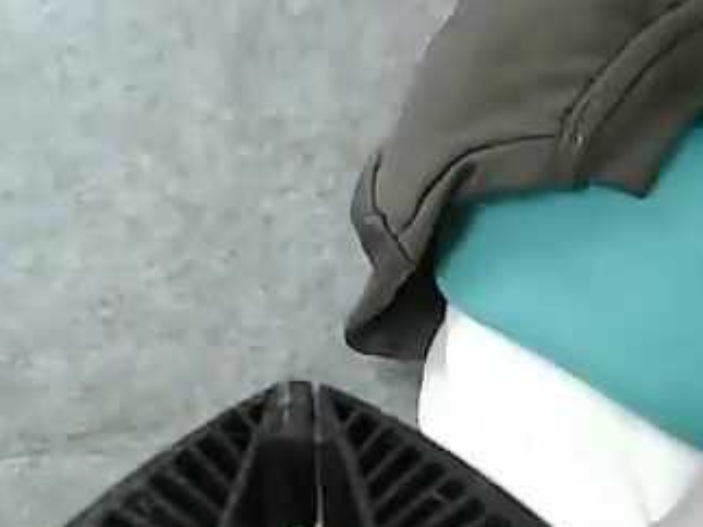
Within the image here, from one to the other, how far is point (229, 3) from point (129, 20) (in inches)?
1.66

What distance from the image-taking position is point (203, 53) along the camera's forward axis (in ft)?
1.24

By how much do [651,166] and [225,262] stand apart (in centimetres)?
15.1

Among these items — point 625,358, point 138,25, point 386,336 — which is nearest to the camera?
point 625,358

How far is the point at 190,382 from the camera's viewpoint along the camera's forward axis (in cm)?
31.3

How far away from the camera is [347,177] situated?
0.34 m

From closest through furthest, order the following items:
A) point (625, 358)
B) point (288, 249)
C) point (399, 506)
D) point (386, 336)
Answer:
point (399, 506) → point (625, 358) → point (386, 336) → point (288, 249)

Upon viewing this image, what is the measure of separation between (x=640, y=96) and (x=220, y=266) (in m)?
0.16

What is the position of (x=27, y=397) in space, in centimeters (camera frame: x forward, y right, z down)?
(32.3, -10.5, 4.3)

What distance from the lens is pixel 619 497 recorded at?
0.23m

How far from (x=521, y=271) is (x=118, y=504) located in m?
0.15

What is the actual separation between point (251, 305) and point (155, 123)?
8.9 centimetres

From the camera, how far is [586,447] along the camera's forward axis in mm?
232

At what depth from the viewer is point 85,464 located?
308 mm

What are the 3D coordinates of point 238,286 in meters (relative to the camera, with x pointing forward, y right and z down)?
(0.324, -0.037, 0.007)

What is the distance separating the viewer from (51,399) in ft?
1.05

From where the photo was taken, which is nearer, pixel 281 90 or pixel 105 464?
pixel 105 464

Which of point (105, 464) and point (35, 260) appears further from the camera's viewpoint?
point (35, 260)

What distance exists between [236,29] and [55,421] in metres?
0.16

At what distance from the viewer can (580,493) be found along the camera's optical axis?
0.23 metres

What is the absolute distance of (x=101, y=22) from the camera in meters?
0.40

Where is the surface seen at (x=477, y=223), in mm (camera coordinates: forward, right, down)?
(244, 31, -10)

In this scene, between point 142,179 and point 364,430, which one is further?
point 142,179
